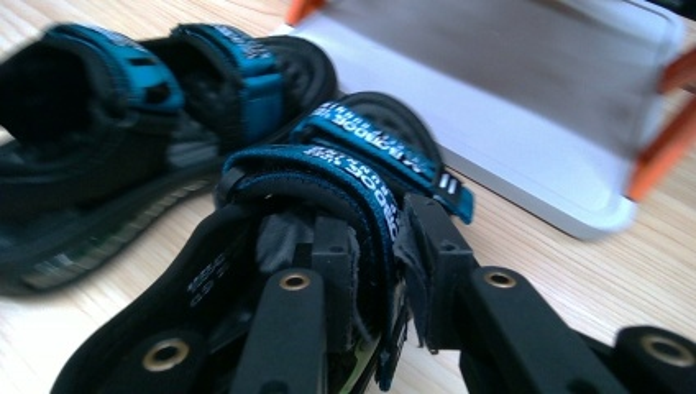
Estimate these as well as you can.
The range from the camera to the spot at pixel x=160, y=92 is 13.6 cm.
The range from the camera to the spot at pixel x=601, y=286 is 17.9 cm.
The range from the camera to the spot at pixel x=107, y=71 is 12.5 cm.
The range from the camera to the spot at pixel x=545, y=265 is 18.2 cm.
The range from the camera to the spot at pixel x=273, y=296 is 6.3 cm.
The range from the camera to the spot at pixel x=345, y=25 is 25.8 cm.
